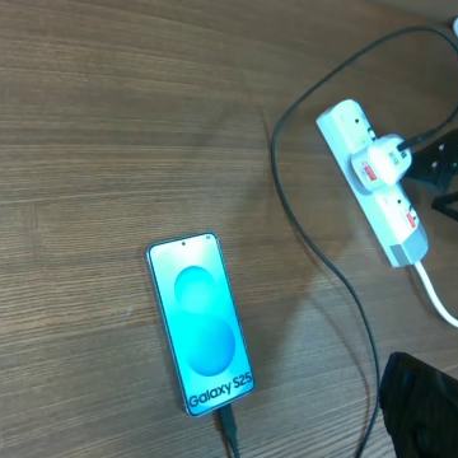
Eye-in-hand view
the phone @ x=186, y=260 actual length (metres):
0.146
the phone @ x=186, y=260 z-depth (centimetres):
36.0
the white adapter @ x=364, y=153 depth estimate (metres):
0.445
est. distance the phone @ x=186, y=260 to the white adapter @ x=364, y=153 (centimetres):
23.8
